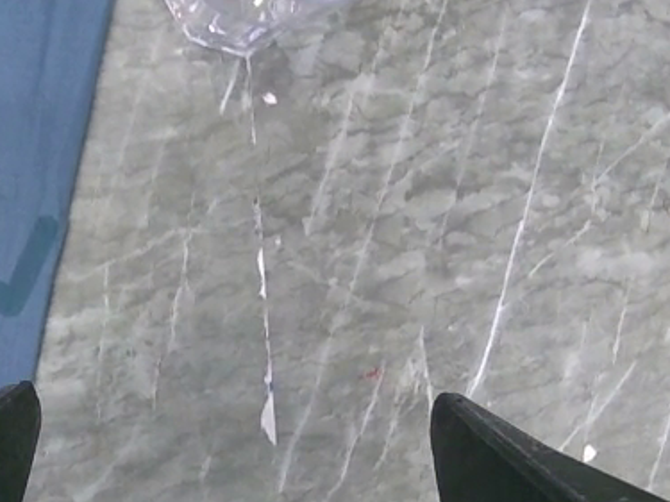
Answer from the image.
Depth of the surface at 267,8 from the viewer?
~0.307 m

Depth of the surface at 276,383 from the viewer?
~0.307 m

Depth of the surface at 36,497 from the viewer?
~0.265 m

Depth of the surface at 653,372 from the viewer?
~0.391 m

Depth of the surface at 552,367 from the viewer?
~0.365 m

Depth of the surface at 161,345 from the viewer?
~0.287 m

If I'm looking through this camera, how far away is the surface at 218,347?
~0.297 m

